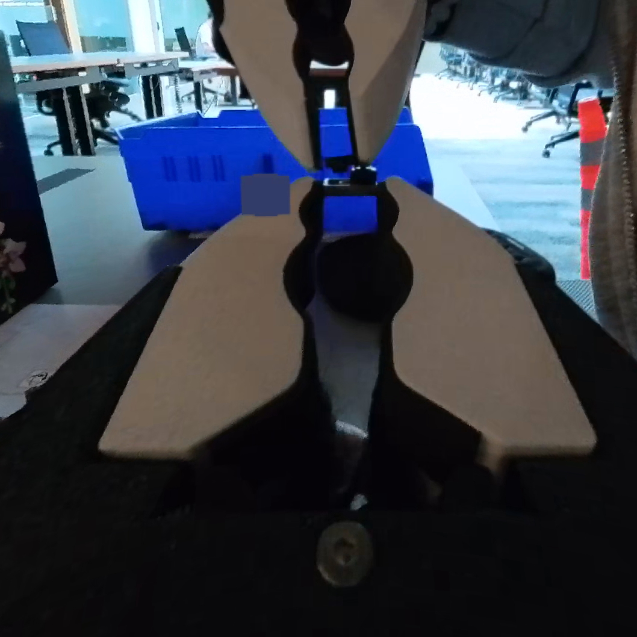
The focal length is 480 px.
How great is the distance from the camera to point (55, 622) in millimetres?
54

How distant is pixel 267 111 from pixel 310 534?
0.121 metres

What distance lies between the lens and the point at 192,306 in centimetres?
8.9

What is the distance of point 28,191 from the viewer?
0.350 meters

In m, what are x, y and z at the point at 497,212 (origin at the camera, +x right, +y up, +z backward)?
(0.951, 0.598, -2.468)

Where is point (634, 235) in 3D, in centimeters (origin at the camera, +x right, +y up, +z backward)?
(12.6, 3.6, -18.4)

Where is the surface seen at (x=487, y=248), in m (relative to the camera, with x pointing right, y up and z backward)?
(0.034, 0.016, -0.096)

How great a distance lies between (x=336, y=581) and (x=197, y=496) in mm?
20

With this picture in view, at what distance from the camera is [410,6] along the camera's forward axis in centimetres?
12.8

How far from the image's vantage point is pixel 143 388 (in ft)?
0.253

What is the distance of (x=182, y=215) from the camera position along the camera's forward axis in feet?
1.524

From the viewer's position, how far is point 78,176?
0.701 m

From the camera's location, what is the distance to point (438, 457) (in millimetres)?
75

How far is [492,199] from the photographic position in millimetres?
2630
